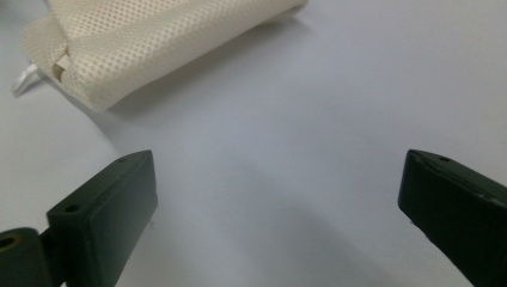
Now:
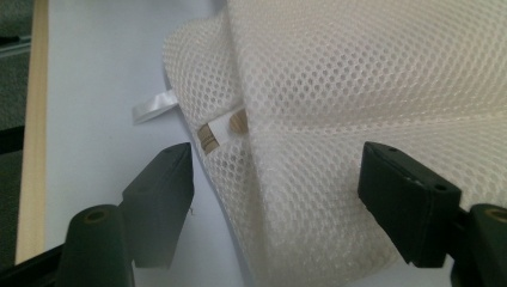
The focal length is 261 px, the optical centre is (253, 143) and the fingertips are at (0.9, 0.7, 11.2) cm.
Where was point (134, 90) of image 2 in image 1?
[9, 80]
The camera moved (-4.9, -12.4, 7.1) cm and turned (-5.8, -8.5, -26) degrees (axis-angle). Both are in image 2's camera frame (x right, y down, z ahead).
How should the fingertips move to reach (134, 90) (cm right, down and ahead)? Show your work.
In image 1: (9, 80)
Lens distortion: small
Without the rotation = (9, 80) rotated by (5.8, 8.5, 26) degrees = (115, -27)
Parallax in y = -27 - 90 = -117 px
Pixels from centre = -27 - 143 = -170 px
Depth = (focal length * move down - pixels from centre * move ahead) / parallax = (261 * (-12.4) - (-170) * 7.1) / (-117) = (-3236.4 - (-1207)) / (-117) = -2029.4 / (-117) = 17.3 cm
Right of the camera = (x - centre x) * depth / focal length = (134 - 253) * 17.3 / 261 = -7.9 cm
Down from the camera = (y - centre y) * depth / focal length = (90 - 143) * 17.3 / 261 = -3.5 cm
Offset = (right, down, depth) - fingertips = (-7.9, -3.5, 17.3) - (0.9, 0.7, 11.2) = (-8.8, -4.2, 6.1) cm
Between the fingers? no
